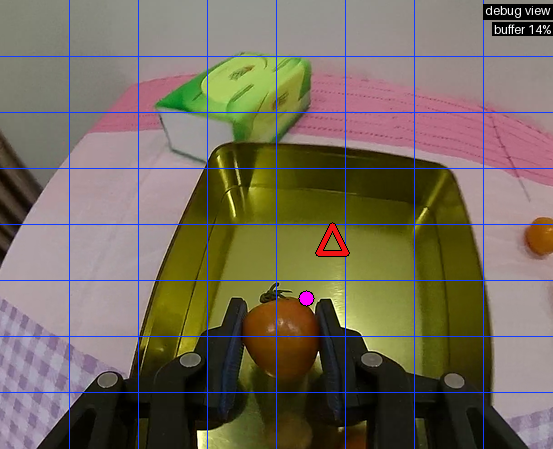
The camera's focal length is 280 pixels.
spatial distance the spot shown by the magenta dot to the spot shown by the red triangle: 5 centimeters
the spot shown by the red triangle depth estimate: 20 centimeters
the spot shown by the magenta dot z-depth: 18 centimeters
